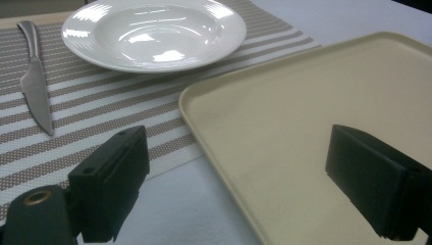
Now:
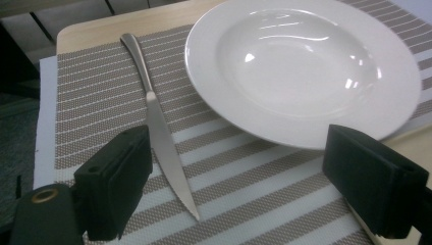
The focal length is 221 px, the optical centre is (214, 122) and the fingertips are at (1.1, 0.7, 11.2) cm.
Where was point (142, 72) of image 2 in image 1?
[32, 46]
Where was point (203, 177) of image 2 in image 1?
[67, 110]
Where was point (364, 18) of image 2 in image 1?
[206, 1]
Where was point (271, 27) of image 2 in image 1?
[143, 13]
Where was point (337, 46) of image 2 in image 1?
[192, 22]
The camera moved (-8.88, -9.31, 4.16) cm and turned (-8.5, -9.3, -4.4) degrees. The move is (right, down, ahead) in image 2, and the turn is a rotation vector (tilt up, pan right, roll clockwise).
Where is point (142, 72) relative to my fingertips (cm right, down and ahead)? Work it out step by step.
In image 1: (32, 46)
Lens distortion: small
Corrected for the turn = (32, 46) rotated by (8.5, 9.3, 4.4) degrees = (83, 6)
Shift in y = 6 - 72 = -66 px
Pixels from centre = 6 - 122 = -116 px
Depth = (focal length * move down - pixels from centre * move ahead) / shift = (221 * (-9.31) - (-116) * 4.16) / (-66) = (-2057.51 - (-482.56)) / (-66) = -1574.95 / (-66) = 23.9 cm
Right of the camera = (x - centre x) * depth / focal length = (142 - 214) * 23.9 / 221 = -7.8 cm
Down from the camera = (y - centre y) * depth / focal length = (72 - 122) * 23.9 / 221 = -5.4 cm
Offset = (right, down, depth) - fingertips = (-7.8, -5.4, 23.9) - (1.1, 0.7, 11.2) = (-8.9, -6.1, 12.7) cm
Between the fingers? no
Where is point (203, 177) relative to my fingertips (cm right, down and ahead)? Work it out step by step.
In image 1: (67, 110)
Lens distortion: small
Corrected for the turn = (67, 110) rotated by (8.5, 9.3, 4.4) degrees = (114, 70)
Shift in y = 70 - 177 = -107 px
Pixels from centre = 70 - 122 = -52 px
Depth = (focal length * move down - pixels from centre * move ahead) / shift = (221 * (-9.31) - (-52) * 4.16) / (-107) = (-2057.51 - (-216.32)) / (-107) = -1841.19 / (-107) = 17.2 cm
Right of the camera = (x - centre x) * depth / focal length = (203 - 214) * 17.2 / 221 = -0.9 cm
Down from the camera = (y - centre y) * depth / focal length = (177 - 122) * 17.2 / 221 = 4.3 cm
Offset = (right, down, depth) - fingertips = (-0.9, 4.3, 17.2) - (1.1, 0.7, 11.2) = (-2.0, 3.6, 6.0) cm
Between the fingers? no
